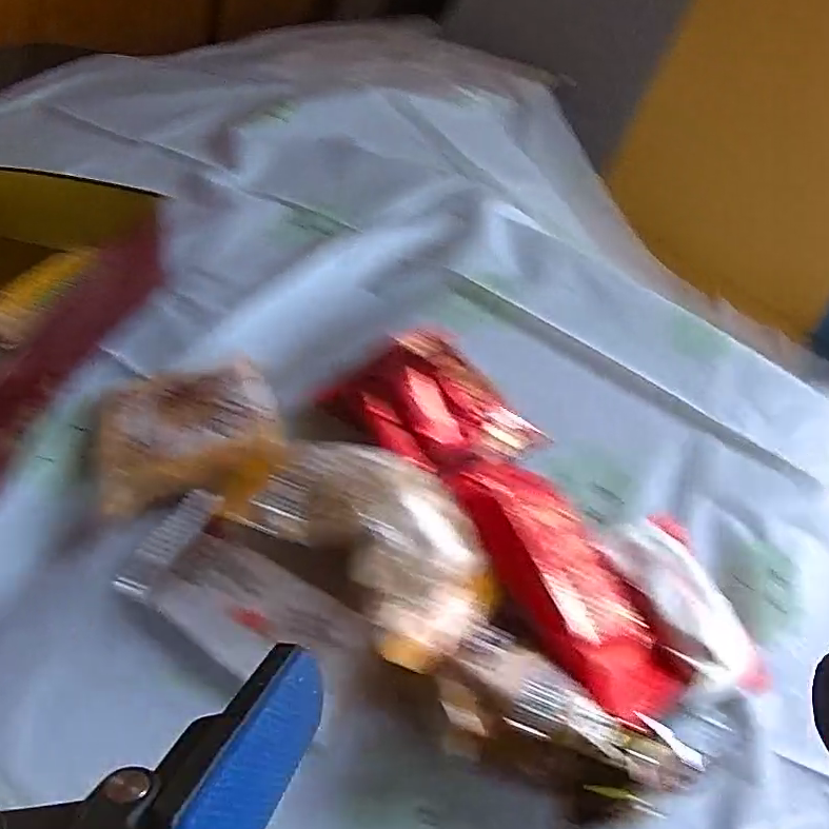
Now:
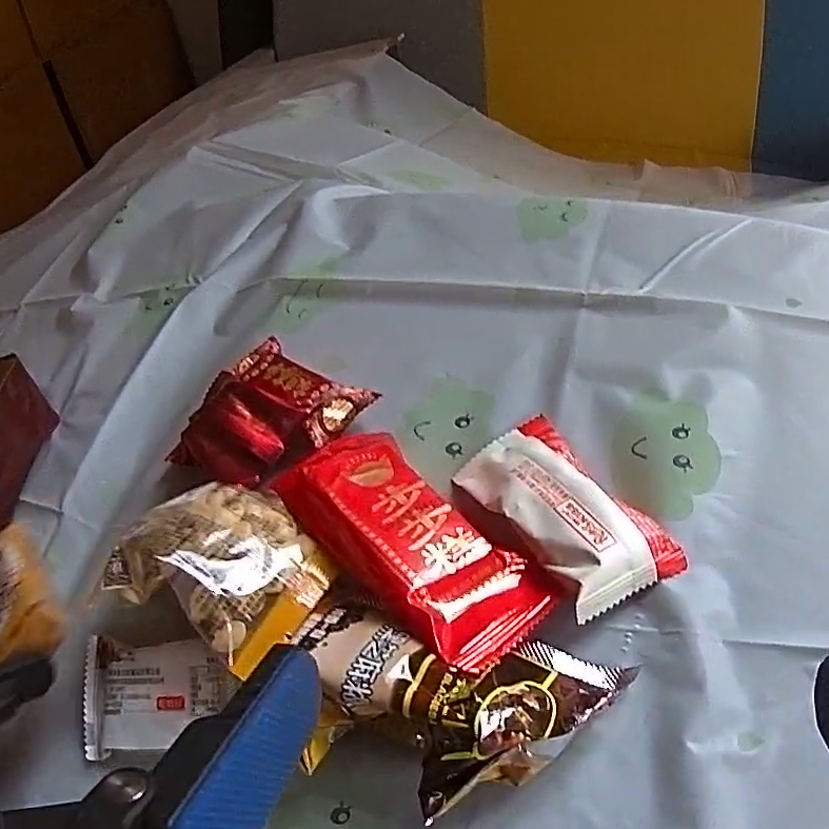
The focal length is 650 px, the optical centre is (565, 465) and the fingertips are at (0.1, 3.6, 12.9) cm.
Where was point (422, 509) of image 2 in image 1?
[587, 565]
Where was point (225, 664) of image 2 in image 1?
[376, 638]
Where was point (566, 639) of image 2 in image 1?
[666, 716]
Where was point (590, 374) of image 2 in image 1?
[712, 495]
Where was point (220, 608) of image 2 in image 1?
[395, 583]
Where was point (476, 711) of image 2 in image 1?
[627, 758]
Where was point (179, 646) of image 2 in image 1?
[299, 582]
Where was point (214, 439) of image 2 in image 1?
[386, 406]
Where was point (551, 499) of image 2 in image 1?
[687, 597]
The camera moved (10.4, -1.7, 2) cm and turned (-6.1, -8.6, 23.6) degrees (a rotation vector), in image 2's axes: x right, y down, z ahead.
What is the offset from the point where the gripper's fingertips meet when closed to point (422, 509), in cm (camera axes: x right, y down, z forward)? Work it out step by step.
Same point in image 1: (587, 565)
Lens distortion: small
Corrected for the turn = (587, 565) rotated by (6.1, 8.6, -23.6) degrees = (707, 461)
Shift in x = 707 − 422 = 285 px
Pixels from centre = 707 − 565 = 142 px
Depth = (focal length × move right − pixels from centre × move ahead) ÷ shift = (650 × 10.4 − 142 × 2) ÷ 285 = (6760 − 284) ÷ 285 = 6476 ÷ 285 = 22.7 cm
Right of the camera = (x − centre x) × depth ÷ focal length = (422 − 565) × 22.7 ÷ 650 = -5.0 cm
Down from the camera = (y − centre y) × depth ÷ focal length = (509 − 465) × 22.7 ÷ 650 = 1.5 cm
From the fingertips = (right, down, depth) − fingertips = (-5.0, 1.5, 22.7) − (0.1, 3.6, 12.9) = (-5.1, -2.1, 9.8) cm
Would the fingertips close on that exact spot? no
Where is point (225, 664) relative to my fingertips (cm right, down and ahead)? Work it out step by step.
Same point in image 1: (376, 638)
Lens distortion: too large to triangulate
Estimated depth ≈ 18.2 cm
Right of the camera ≈ -11.0 cm
Down from the camera ≈ 6.4 cm
From the fingertips = (right, down, depth) − fingertips = (-11.0, 6.4, 18.2) − (0.1, 3.6, 12.9) = (-11.1, 2.8, 5.3) cm
Would the fingertips close on that exact spot? no
